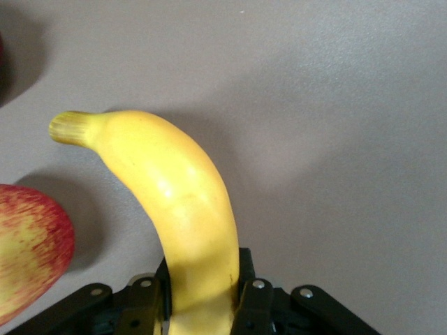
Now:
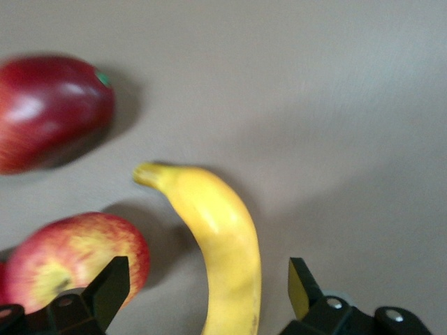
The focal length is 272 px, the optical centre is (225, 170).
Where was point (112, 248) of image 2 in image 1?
[4, 224]
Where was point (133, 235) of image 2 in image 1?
[43, 207]
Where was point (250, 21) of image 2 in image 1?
out of view
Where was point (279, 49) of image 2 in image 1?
out of view
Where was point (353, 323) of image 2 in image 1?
on the gripper
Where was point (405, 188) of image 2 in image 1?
[367, 129]
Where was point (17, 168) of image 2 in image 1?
out of view
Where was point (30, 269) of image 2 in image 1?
out of view
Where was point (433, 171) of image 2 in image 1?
[397, 107]
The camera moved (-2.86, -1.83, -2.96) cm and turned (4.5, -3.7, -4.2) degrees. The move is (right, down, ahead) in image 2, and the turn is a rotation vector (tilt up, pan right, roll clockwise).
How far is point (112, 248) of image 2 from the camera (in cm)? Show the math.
Same point in image 1: (4, 224)
Lens distortion: small
With the camera's turn undone = (4, 224) rotated by (-4.5, 3.7, 4.2) degrees = (25, 228)
Disparity in x = 25 - 112 = -87 px
Pixels from centre = 25 - 225 = -200 px
Depth = (focal length × move right - pixels from centre × move ahead) / disparity = (272 × (-2.86) - (-200) × (-2.96)) / (-87) = (-777.92 - 592) / (-87) = -1369.92 / (-87) = 15.7 cm
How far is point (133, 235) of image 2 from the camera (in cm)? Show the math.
Same point in image 1: (43, 207)
Lens distortion: small
With the camera's turn undone = (43, 207) rotated by (-4.5, 3.7, 4.2) degrees = (63, 215)
Disparity in x = 63 - 133 = -70 px
Pixels from centre = 63 - 225 = -162 px
Depth = (focal length × move right - pixels from centre × move ahead) / disparity = (272 × (-2.86) - (-162) × (-2.96)) / (-70) = (-777.92 - 479.52) / (-70) = -1257.44 / (-70) = 18.0 cm
